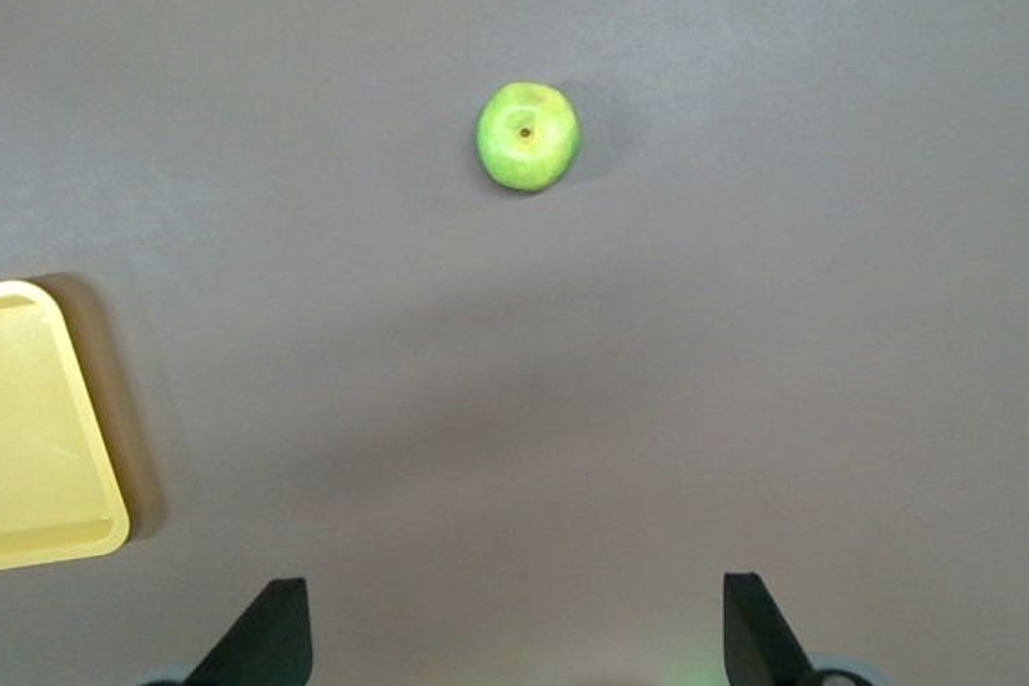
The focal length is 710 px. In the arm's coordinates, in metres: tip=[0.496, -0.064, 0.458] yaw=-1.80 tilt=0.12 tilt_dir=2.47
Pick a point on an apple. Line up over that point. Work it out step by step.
Apple: pixel (527, 137)
Where the gripper would land: (572, 283)
Offset right in the picture ~ -0.031 m
Offset up in the picture ~ 0.122 m
Picture right, in the arm's axes = (cos(yaw), sin(yaw)) = (cos(-1.80), sin(-1.80)) = (-0.227, -0.974)
Picture up, in the arm's axes = (-sin(yaw), cos(yaw)) = (0.974, -0.227)
Move = offset right * picture right + offset up * picture up = -0.031 * (-0.227, -0.974) + 0.122 * (0.974, -0.227) = (0.126, 0.002) m
Goal = tip + move = (0.496, -0.064) + (0.126, 0.002) = (0.622, -0.062) m
Length of the move = sqrt(0.126**2 + 0.002**2) = 0.126 m
Lined up already (within 0.02 m)? 0.126 >= 0.02, so no
